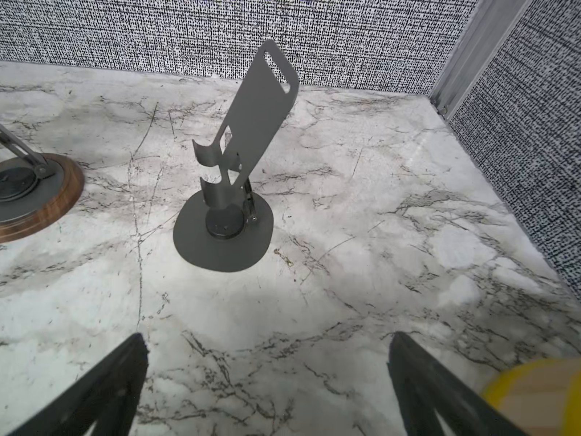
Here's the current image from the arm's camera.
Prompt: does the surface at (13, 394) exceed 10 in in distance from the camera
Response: no

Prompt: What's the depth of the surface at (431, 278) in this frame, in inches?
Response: Somewhere near 8.2 in.

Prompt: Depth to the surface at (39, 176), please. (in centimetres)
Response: Close to 18.6 cm.

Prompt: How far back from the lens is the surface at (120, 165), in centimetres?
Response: I'd estimate 22.6 cm.

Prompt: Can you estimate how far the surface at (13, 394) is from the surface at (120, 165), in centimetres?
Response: Around 17.6 cm.

